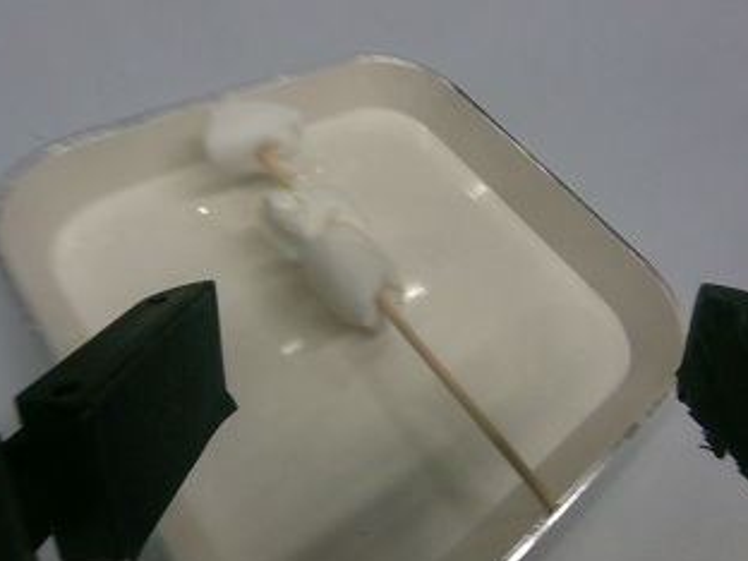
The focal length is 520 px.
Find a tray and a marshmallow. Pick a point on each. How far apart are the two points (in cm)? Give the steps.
Tray: pixel (351, 480), depth ~ 12.6 cm
Marshmallow: pixel (252, 125), depth ~ 15.0 cm
Offset in the image plane ~ 9.8 cm
Depth offset = 15.0 - 12.6 = 2.4 cm
Total distance = sqrt(offset in the image plane**2 + depth offset**2) = sqrt(9.8**2 + 2.4**2) = 10.1 cm
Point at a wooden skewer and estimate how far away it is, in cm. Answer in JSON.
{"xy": [382, 300], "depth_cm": 13.9}
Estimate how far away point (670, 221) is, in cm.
20.6
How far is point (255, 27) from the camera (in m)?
0.216
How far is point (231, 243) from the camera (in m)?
0.154
